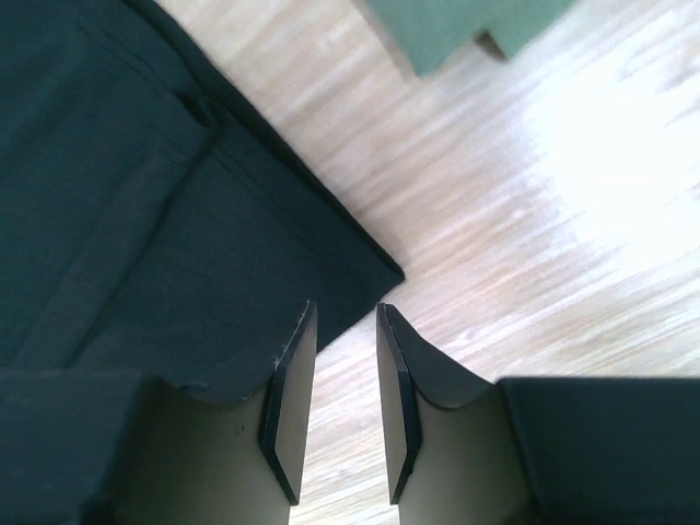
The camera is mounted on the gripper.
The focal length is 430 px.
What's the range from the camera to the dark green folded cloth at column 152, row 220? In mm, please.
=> 203
